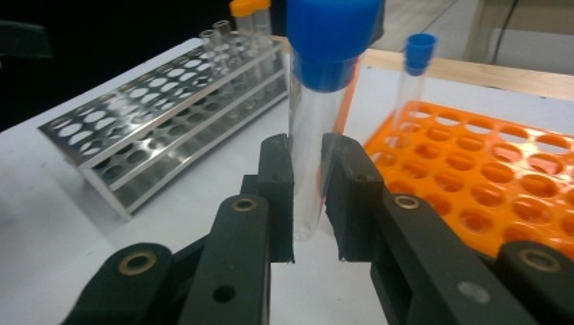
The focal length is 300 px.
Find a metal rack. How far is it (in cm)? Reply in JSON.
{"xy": [155, 107], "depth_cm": 27.0}
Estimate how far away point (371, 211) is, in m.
0.079
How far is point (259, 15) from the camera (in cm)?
31.2
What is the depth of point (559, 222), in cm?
16.0
